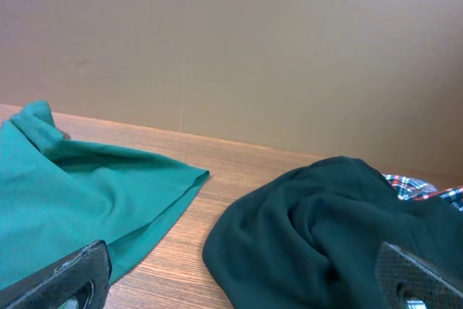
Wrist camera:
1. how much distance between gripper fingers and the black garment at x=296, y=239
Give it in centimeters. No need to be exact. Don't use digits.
eighteen centimetres
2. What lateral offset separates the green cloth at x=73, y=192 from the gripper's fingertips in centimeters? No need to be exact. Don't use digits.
left twenty-four centimetres
